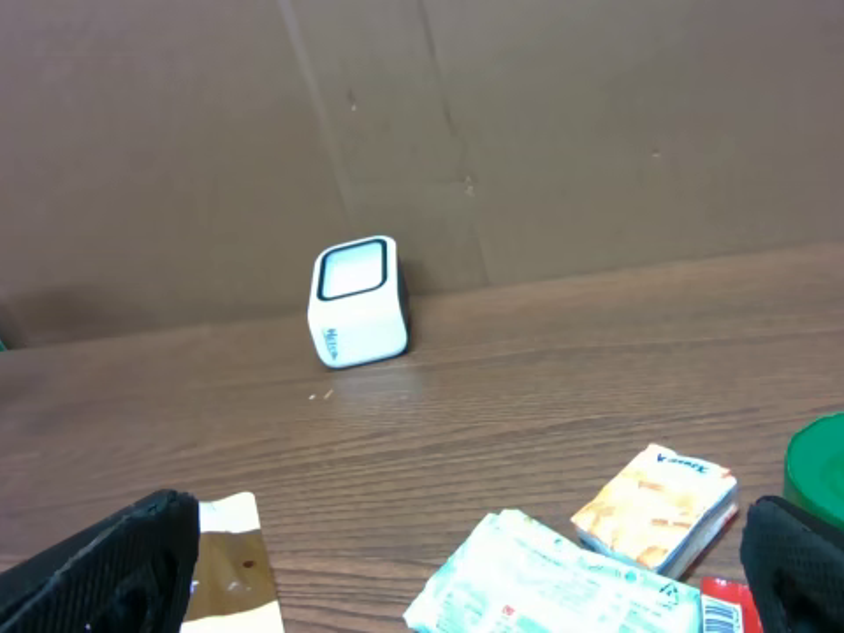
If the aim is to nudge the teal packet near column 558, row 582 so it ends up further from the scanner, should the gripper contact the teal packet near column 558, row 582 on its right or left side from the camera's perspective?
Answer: left
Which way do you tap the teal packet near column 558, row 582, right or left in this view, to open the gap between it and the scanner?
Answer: right
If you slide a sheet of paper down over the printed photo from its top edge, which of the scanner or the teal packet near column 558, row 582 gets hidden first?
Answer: the scanner
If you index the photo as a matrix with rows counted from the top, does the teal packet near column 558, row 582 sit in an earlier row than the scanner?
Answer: no
